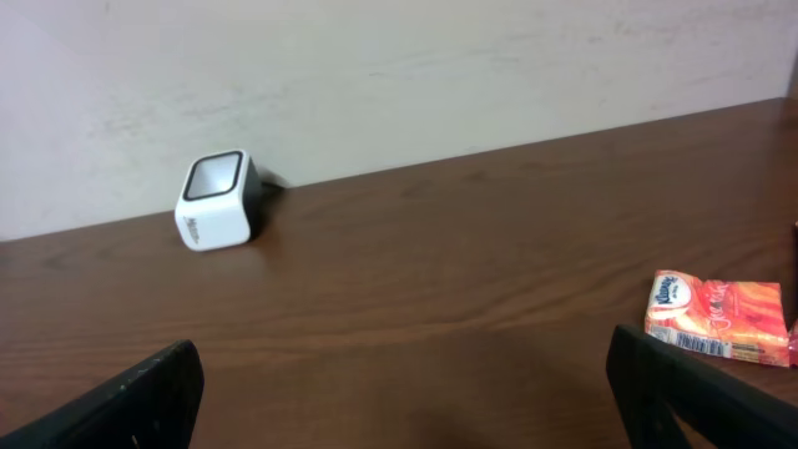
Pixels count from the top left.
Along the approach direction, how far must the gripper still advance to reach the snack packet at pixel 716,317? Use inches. 5 inches
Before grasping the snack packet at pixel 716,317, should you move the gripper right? yes
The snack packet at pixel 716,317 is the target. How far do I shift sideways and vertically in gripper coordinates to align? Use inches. right by 8 inches, down by 4 inches
